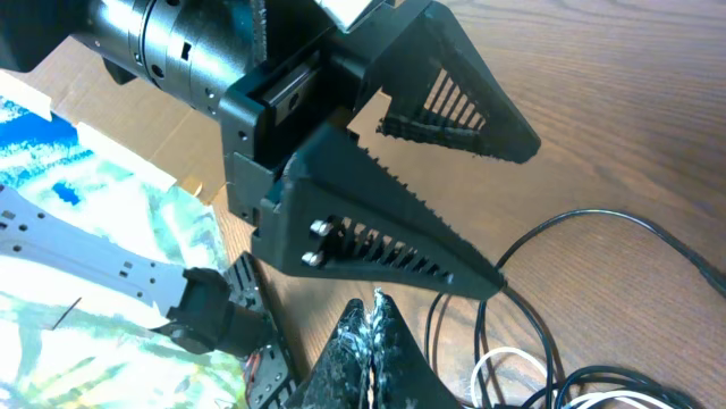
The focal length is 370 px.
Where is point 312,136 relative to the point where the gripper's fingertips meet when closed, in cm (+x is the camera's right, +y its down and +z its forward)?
(-1.3, -5.3, 0.8)

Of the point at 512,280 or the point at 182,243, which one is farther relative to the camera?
the point at 182,243

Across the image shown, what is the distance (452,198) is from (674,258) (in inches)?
8.79

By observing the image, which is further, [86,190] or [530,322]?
[86,190]

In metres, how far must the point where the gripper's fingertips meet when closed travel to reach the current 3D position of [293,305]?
0.476

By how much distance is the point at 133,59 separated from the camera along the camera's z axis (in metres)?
0.142

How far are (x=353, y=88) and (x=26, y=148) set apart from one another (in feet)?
3.401

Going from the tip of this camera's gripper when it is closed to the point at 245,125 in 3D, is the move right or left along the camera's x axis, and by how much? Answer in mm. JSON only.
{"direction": "left", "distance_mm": 33}

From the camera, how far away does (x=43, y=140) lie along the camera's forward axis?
84.4 cm

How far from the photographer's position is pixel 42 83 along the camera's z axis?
72.8 centimetres

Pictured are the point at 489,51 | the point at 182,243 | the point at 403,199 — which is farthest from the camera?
the point at 182,243

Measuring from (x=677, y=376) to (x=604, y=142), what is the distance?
219 mm

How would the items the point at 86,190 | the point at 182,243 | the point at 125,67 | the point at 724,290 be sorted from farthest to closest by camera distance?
the point at 182,243 > the point at 86,190 > the point at 724,290 > the point at 125,67

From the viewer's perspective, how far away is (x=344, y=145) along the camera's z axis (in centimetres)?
10.6

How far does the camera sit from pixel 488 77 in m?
0.157

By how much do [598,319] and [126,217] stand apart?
1040 millimetres

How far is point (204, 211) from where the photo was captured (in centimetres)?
100.7

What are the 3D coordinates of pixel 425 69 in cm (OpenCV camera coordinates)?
(3.0, -6.0, 16.6)

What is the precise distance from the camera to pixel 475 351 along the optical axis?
340mm

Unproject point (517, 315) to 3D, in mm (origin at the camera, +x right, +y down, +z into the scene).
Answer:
(145, 103, 335)

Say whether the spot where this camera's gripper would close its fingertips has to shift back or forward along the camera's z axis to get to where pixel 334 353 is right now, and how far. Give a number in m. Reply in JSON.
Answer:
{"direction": "back", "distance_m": 0.026}

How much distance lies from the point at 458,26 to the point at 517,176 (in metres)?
0.293

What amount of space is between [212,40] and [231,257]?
66.7 centimetres

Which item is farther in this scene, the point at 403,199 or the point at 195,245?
the point at 195,245

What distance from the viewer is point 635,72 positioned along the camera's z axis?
39.0 centimetres

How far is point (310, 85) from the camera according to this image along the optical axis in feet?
0.413

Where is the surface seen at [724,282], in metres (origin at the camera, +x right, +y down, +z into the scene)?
(0.257, 0.056, 0.258)
